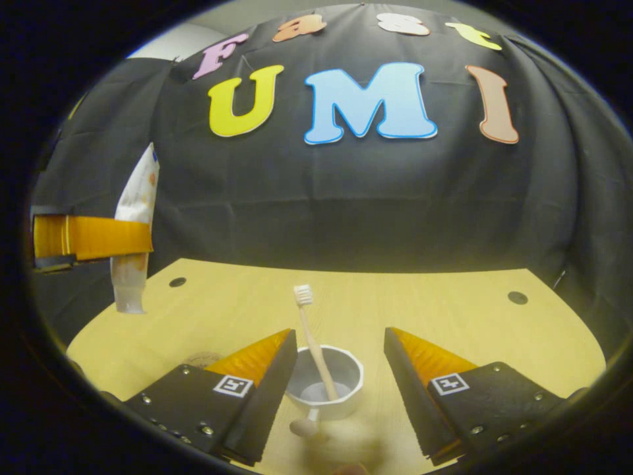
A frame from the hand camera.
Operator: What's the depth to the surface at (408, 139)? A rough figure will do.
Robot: 422 mm
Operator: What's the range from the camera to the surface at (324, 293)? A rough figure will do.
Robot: 400 mm
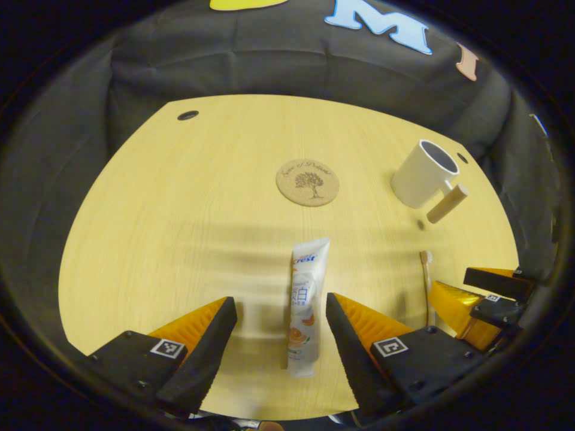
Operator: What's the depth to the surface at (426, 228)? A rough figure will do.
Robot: 260 mm
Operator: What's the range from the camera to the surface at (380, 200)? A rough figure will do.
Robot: 282 mm
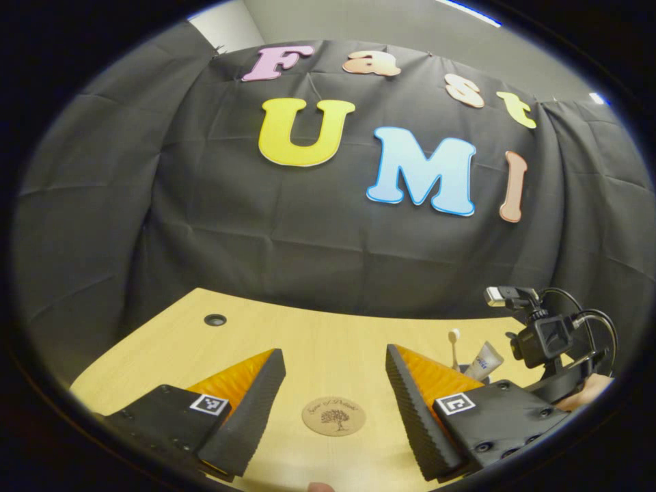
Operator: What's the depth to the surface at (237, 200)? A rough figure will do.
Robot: 780 mm
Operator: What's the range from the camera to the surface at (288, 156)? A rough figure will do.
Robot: 770 mm
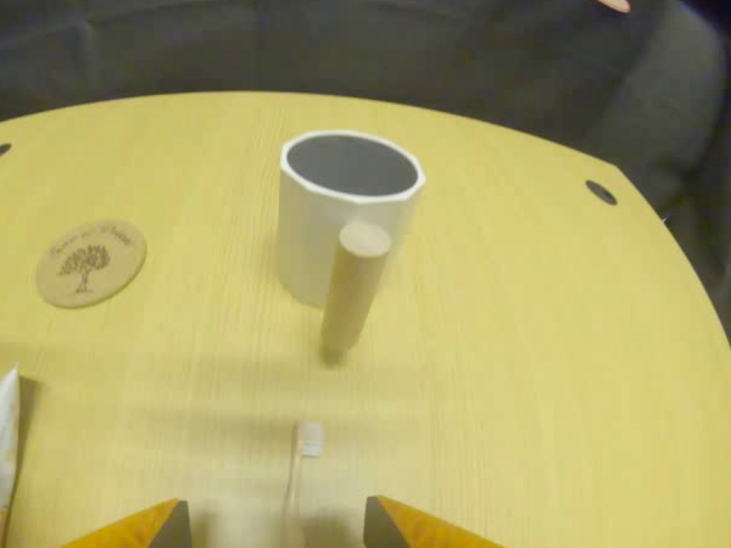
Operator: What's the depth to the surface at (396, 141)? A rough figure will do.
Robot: 412 mm
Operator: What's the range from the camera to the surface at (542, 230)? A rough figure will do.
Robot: 351 mm
